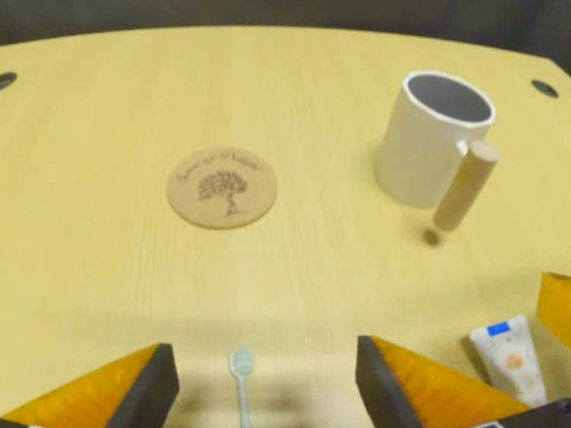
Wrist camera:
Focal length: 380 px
Question: Ignore everything else; how wide is the round coaster seen at [222, 183]? I need it in millimetres. Leave out the unit.
Answer: 95

Question: Compute the norm of the vector from the toothbrush seen at [237, 366] to the cup seen at [413, 157]. I need it in millimetres. Leave out the unit.
Answer: 225

Question: nearer the camera? the round coaster seen at [222, 183] or the toothbrush seen at [237, 366]
Answer: toothbrush

